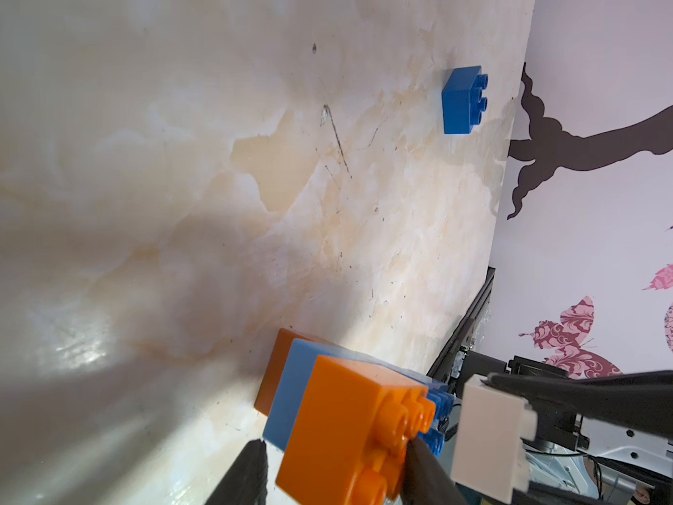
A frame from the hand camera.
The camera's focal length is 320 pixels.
According to the wrist camera, the orange brick seen at column 367, row 407 sits relative to the claw's center line at 3.2 centimeters up.
To be in line with the orange brick seen at column 367, row 407, the fingertips should slide 0.8 centimeters right.
